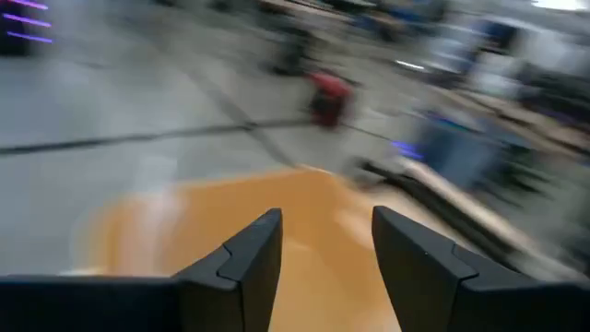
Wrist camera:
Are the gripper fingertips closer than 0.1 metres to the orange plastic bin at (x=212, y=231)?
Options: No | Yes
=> No
